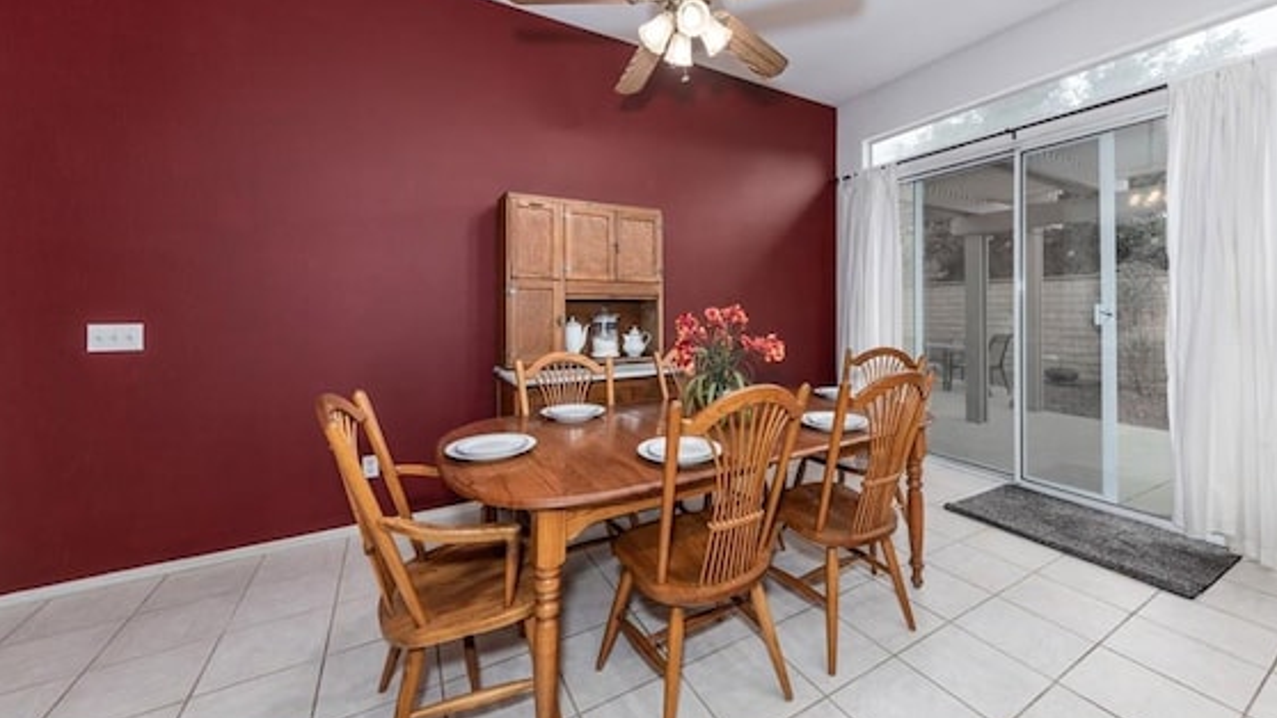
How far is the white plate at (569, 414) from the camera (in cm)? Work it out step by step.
Edges: (540, 414), (606, 409)
Actual span ~ 28.8 cm
Apparent span = sqrt((606 - 540)**2 + (414 - 409)**2) = 66 px
Focal length ~ 510 px
Distance from the camera = focal length * actual span / apparent span = 510 * 28.8 / 66 = 222.5 cm
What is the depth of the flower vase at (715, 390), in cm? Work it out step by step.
Edges: (681, 404), (741, 372)
Actual span ~ 27.1 cm
Apparent span = sqrt((741 - 681)**2 + (404 - 372)**2) = 68 px
Distance from the camera = focal length * actual span / apparent span = 510 * 27.1 / 68 = 203.2 cm
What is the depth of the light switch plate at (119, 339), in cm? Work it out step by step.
Edges: (85, 338), (145, 337)
Actual span ~ 26.7 cm
Apparent span = sqrt((145 - 85)**2 + (338 - 337)**2) = 60 px
Distance from the camera = focal length * actual span / apparent span = 510 * 26.7 / 60 = 226.9 cm
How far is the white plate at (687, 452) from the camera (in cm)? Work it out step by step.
Edges: (636, 452), (719, 452)
Actual span ~ 26.2 cm
Apparent span = 719 - 636 = 83 px
Distance from the camera = focal length * actual span / apparent span = 510 * 26.2 / 83 = 161.0 cm
